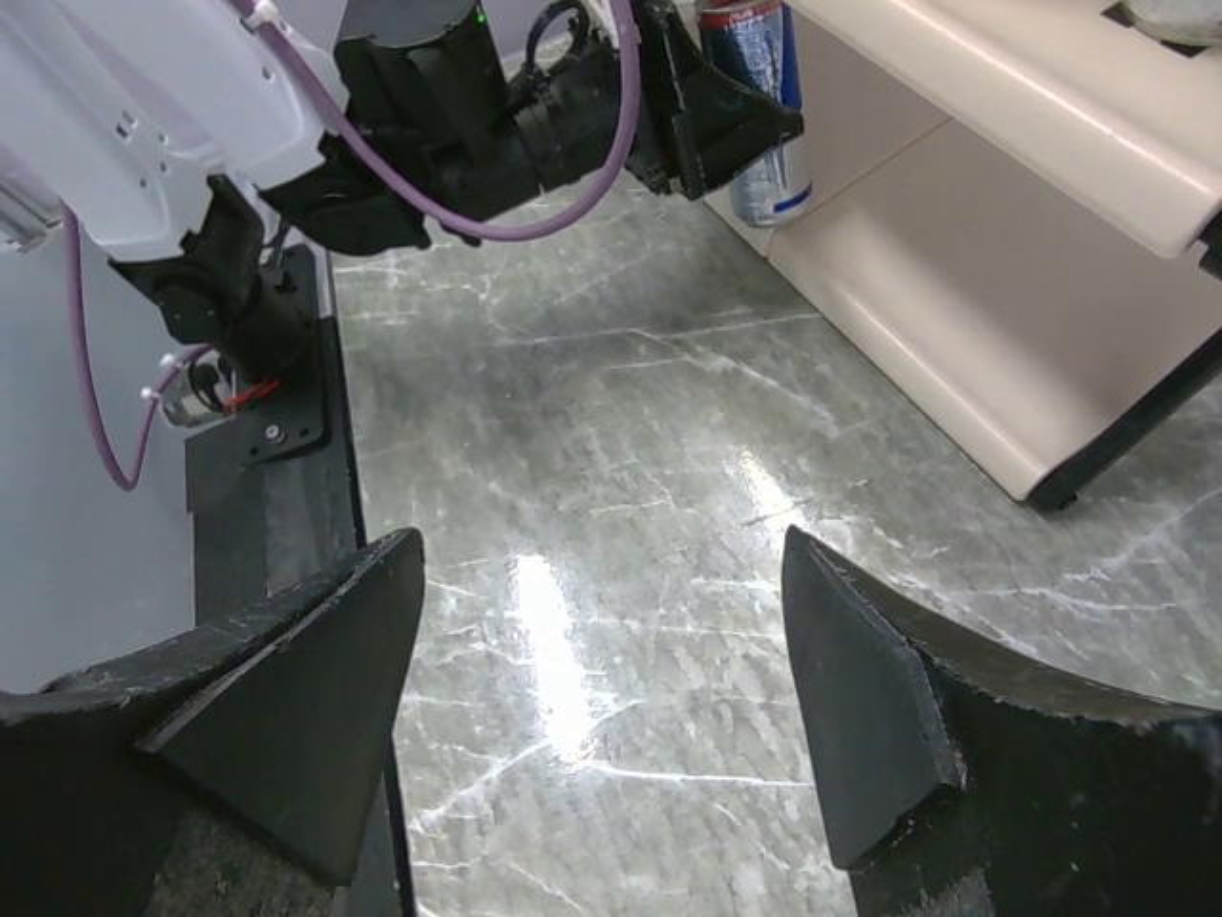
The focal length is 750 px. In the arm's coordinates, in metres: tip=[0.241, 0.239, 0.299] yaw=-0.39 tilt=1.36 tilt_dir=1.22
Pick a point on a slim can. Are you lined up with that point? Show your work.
Slim can: at (749, 42)
Where the gripper would land, going straight down: (731, 732)
Error right in the picture: about 0.044 m
Error up in the picture: about 0.332 m
Picture right, in the arm's axes = (cos(yaw), sin(yaw)) = (cos(-0.39), sin(-0.39)) = (0.925, -0.380)
Picture up, in the arm's axes = (-sin(yaw), cos(yaw)) = (0.380, 0.925)
Move = error right * picture right + error up * picture up = 0.044 * (0.925, -0.380) + 0.332 * (0.380, 0.925) = (0.167, 0.290) m
Target = tip + move = (0.241, 0.239) + (0.167, 0.290) = (0.408, 0.529) m
Length of the move = sqrt(0.167^2 + 0.290^2) = 0.335 m
Lined up (within 0.02 m)? 0.335 >= 0.02, so no
